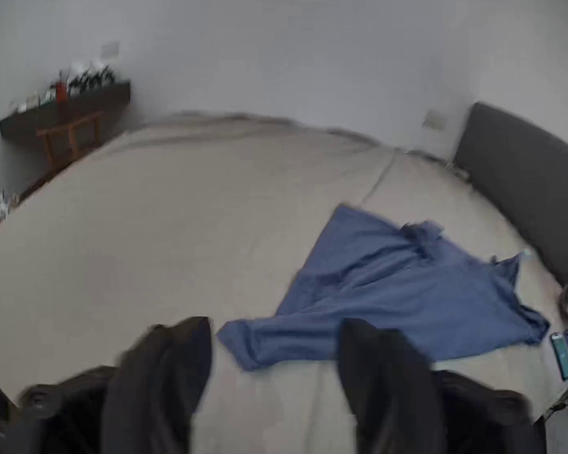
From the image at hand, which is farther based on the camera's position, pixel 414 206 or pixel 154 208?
pixel 414 206

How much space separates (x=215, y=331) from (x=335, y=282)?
0.218 metres

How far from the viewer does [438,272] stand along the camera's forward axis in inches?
16.96

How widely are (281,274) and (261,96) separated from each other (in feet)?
3.774

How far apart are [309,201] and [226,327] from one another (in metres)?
0.396

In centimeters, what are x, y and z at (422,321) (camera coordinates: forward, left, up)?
(34.9, -25.4, -17.2)

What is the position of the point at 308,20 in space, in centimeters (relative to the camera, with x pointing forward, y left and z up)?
(88.6, -14.5, 109.5)

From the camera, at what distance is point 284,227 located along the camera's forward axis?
1.644 ft

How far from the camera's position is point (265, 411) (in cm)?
22.2

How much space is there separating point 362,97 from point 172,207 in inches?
47.40

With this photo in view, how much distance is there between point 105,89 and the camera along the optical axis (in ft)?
2.979

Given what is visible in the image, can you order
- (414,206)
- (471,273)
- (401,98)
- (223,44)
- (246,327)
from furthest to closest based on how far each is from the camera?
1. (401,98)
2. (223,44)
3. (414,206)
4. (471,273)
5. (246,327)

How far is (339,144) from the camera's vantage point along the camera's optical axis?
105.4 centimetres

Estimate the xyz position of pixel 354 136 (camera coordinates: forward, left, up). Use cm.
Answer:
(126.4, -42.5, 54.2)

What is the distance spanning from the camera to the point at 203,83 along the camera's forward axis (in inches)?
44.34

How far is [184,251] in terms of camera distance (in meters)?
0.404

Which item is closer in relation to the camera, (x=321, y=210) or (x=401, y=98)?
(x=321, y=210)

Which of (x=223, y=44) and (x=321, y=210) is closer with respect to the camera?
(x=321, y=210)

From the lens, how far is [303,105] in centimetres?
120.8

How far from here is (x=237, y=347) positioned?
280mm

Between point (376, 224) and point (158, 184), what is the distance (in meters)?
0.596

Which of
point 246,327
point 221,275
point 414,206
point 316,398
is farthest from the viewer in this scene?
point 414,206

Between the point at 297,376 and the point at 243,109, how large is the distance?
4.410ft
